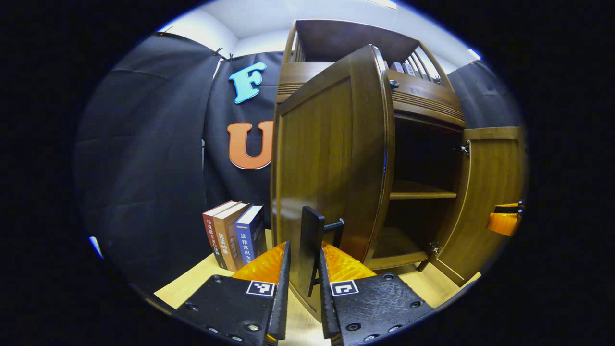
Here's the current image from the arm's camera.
Prompt: Check whether the distance from the camera to the spot at [188, 196] exceeds 40 in. Reply YES or NO.
Response: NO

Prompt: Check whether the distance from the camera to the spot at [347, 136] exceeds 2 in. Reply YES or NO.
Response: YES

Prompt: Check whether the distance from the camera to the spot at [207, 177] exceeds 80 in. Reply YES or NO.
Response: NO

Prompt: Check whether the distance from the camera to the spot at [243, 132] exceeds 80 in. Reply YES or NO.
Response: NO

Prompt: Check whether the distance from the camera to the spot at [334, 122] exceeds 10 in. Reply YES or NO.
Response: NO

Prompt: Check whether the distance from the camera to the spot at [281, 138] exceeds 20 in. Reply YES or NO.
Response: NO

Prompt: What is the distance between the camera and the spot at [222, 183]? In inches, please.
Response: ~32.3 in

Prompt: For the log: distance between the spot at [334, 122] and the spot at [222, 183]? In inches, please.
Response: ~33.8 in

